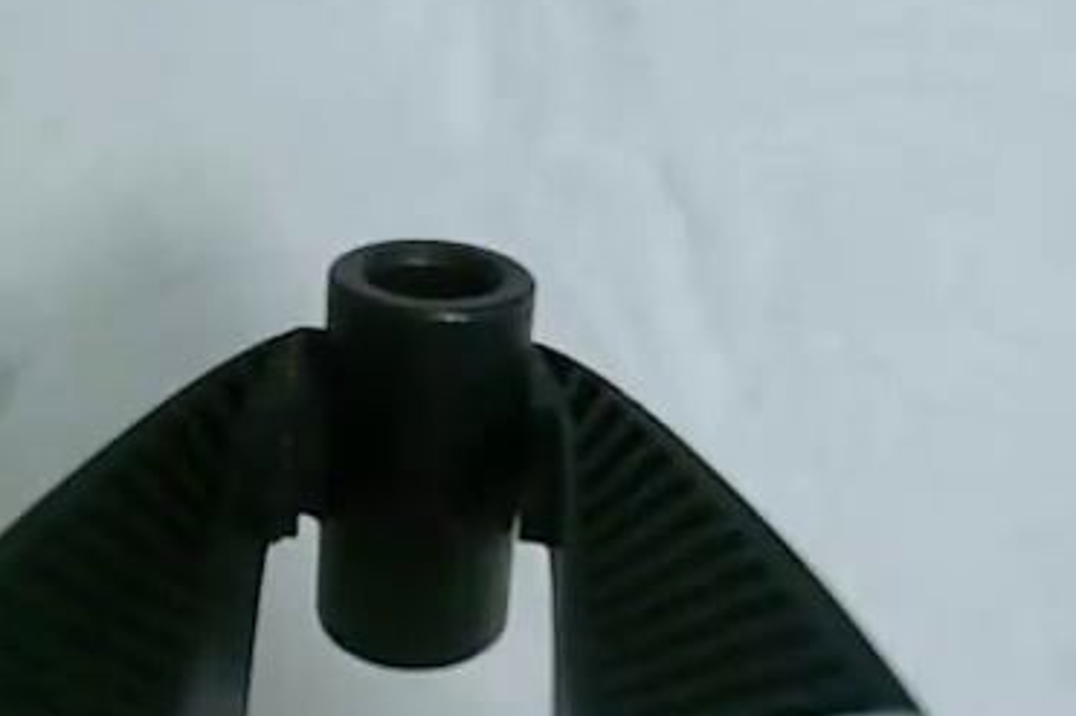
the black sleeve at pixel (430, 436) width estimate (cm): 2.0
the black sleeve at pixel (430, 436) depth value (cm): 12.4
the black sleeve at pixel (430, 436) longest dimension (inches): 1.7
